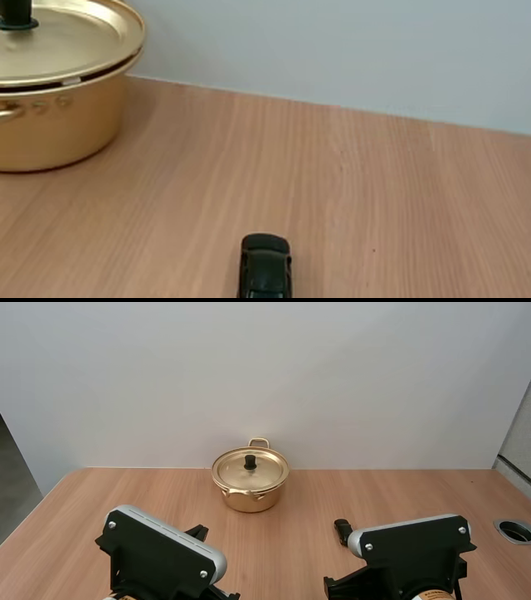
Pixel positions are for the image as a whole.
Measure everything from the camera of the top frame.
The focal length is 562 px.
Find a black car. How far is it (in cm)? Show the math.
Location: (263, 282)
Endpoints: (238, 284), (292, 284)
Size in pixels = 292 - 238 = 54 px
Physical size ≈ 2.6 cm
Depth = focal length · physical size / size in pixels = 562 · 2.6 / 54 = 27.1 cm
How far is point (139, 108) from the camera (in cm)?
44.5
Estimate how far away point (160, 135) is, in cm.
41.5
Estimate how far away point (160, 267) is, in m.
0.30
